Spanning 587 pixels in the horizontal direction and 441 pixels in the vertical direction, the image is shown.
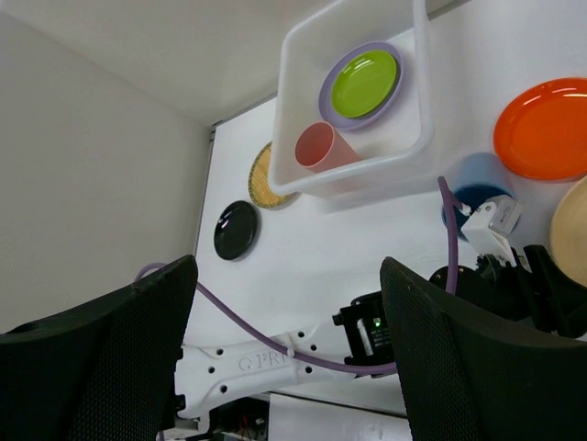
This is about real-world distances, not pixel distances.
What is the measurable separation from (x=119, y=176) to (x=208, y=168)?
255 mm

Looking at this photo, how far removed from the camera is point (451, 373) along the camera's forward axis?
3.06 inches

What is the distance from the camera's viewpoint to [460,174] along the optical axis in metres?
0.510

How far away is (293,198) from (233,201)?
8.22 inches

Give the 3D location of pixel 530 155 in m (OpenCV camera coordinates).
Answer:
(0.324, -0.088, 0.505)

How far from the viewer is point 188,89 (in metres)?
0.985

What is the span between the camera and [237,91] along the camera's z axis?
0.984 metres

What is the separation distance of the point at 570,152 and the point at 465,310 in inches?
20.12

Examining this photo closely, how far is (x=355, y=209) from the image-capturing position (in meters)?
0.683

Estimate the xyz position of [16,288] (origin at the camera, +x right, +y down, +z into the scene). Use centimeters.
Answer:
(-57.3, 14.2, 71.3)

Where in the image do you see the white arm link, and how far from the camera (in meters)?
(248, 363), 0.355 meters

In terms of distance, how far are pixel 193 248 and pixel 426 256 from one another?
2.254ft

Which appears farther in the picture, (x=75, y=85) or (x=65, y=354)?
(x=75, y=85)

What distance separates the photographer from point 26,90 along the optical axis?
783mm

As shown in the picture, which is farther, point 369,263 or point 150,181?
point 150,181

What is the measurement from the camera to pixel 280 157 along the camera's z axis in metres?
0.687

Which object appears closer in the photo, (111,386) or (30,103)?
(111,386)

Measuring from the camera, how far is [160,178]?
3.292 feet
